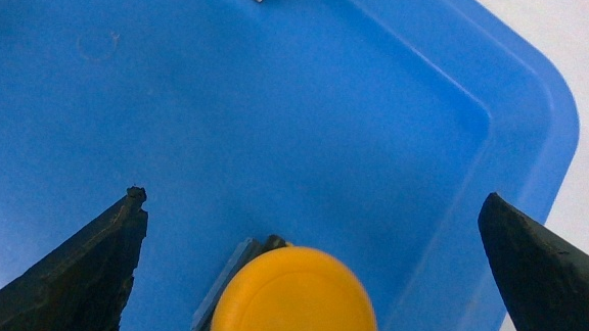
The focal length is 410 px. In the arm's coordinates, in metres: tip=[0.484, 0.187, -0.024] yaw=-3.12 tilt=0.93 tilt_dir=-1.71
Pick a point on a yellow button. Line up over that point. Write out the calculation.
Yellow button: at (295, 303)
Going straight down, the gripper lands at: (263, 235)
Offset right in the image ≈ -0.005 m (as if seen from straight overhead; perspective puts the point's pixel right of the landing spot)
Offset up in the image ≈ -0.022 m
Image right, in the arm's axes = (cos(yaw), sin(yaw)) = (cos(-3.12), sin(-3.12)) = (-1.000, -0.022)
Image up, in the arm's axes = (-sin(yaw), cos(yaw)) = (0.022, -1.000)
Move = offset right · image right + offset up · image up = -0.005 · (-1.000, -0.022) + (-0.022) · (0.022, -1.000) = (0.005, 0.022) m
New position = tip + move = (0.484, 0.187) + (0.005, 0.022) = (0.489, 0.209) m
Distance to move = √(0.005² + 0.022²) = 0.023 m
Lined up already (within 0.02 m)? 0.023 ≥ 0.02, so no
